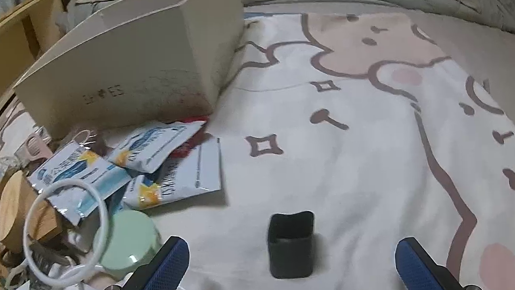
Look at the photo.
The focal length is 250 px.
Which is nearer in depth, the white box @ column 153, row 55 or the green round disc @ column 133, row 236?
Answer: The green round disc.
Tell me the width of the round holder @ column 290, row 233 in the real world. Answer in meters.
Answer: About 0.022 meters.
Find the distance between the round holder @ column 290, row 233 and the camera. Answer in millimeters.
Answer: About 119 millimeters.
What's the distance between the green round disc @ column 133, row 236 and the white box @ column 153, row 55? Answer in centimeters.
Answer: About 14.8 centimeters.
